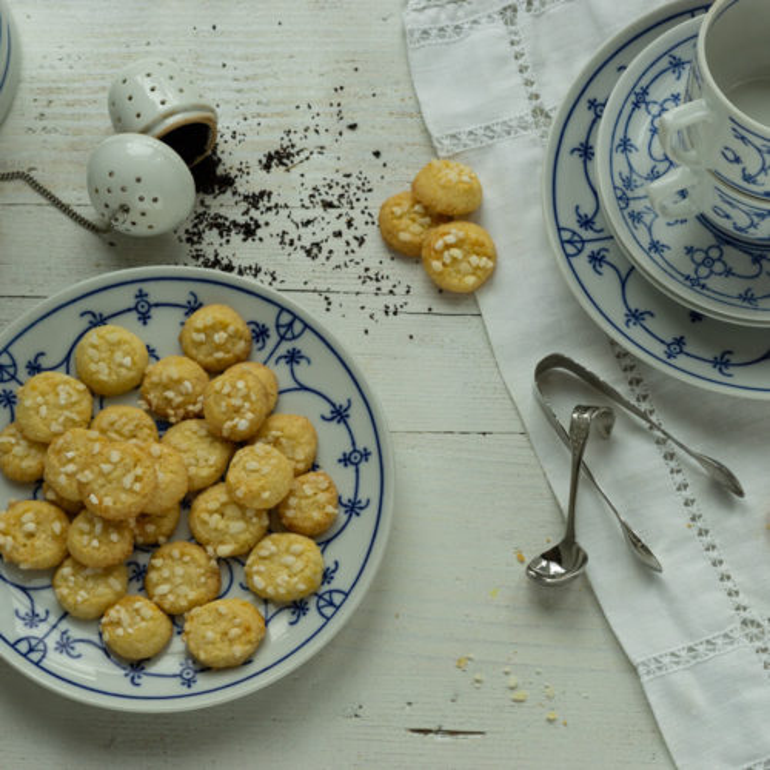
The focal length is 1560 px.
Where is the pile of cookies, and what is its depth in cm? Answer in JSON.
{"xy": [441, 227], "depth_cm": 69.7}
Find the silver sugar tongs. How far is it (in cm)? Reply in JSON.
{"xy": [636, 411], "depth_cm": 68.3}
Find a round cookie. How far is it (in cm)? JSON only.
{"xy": [224, 632], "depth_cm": 65.8}
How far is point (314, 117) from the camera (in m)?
0.724
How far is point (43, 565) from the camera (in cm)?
66.7
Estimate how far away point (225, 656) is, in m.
0.656
